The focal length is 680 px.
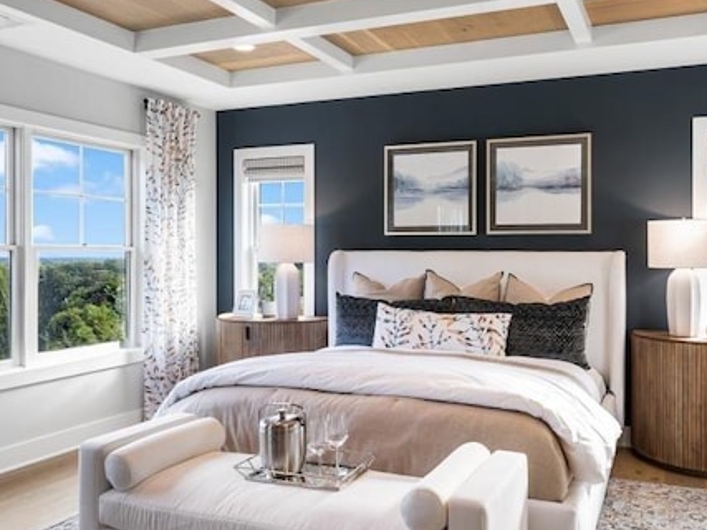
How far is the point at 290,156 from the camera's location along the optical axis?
5500mm

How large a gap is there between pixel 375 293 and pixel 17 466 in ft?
7.98

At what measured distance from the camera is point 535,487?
2.42 meters

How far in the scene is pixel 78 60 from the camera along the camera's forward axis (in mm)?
4418

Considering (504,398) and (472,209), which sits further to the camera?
(472,209)

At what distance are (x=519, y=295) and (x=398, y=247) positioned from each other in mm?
1168

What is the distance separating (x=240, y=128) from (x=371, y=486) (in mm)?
3991

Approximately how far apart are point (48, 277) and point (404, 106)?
272cm

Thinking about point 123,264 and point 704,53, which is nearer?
point 704,53

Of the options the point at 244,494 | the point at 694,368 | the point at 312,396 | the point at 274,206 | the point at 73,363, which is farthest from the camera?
the point at 274,206

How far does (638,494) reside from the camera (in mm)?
3435

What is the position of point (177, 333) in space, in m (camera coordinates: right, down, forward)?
(-1.33, 0.53, 5.27)

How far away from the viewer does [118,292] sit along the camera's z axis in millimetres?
5081

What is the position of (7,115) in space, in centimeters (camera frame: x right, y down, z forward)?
(-199, -86, 415)

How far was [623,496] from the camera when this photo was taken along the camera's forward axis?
3.42 meters

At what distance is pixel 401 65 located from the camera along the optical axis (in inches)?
175

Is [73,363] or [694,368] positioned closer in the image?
[694,368]

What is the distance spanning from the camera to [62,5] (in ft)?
12.3

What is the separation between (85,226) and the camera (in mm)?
4820

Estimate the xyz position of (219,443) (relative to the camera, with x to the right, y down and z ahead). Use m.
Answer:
(-0.56, 0.76, 2.90)

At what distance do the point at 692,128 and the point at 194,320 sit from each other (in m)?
3.86

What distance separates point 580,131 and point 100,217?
3.37m

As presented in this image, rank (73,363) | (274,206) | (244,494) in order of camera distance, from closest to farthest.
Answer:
1. (244,494)
2. (73,363)
3. (274,206)
